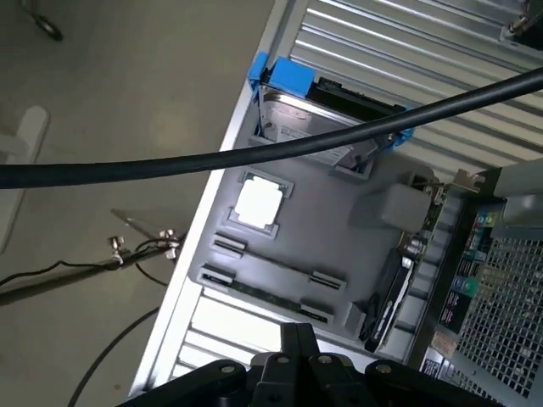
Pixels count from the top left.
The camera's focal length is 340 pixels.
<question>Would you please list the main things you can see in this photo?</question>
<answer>I can see a thick black cable, a grey fixture board with a shiny square piece in a recess, a metal unit with blue parts, thinner black cables, a ridged metal surface, a perforated metal panel and part of a black gripper.</answer>
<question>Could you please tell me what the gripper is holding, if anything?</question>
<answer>The black gripper at the bottom edge doesn't appear to be holding anything.</answer>
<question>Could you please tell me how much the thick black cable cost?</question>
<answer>I'm sorry, but I can't tell the cable's price from a photo.</answer>
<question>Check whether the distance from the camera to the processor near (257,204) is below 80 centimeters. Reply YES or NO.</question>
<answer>YES</answer>
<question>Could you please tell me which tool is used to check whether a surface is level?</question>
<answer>A spirit level.</answer>
